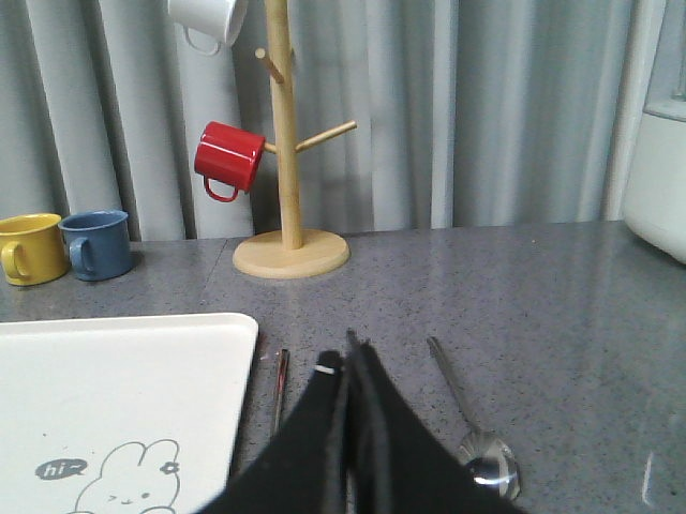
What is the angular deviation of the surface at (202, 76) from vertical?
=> 1°
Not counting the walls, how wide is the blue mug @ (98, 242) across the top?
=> 6 centimetres
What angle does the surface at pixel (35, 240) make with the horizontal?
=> 88°
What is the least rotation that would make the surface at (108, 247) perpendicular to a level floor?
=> 3°
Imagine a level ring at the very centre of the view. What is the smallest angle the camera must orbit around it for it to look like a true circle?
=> 68°
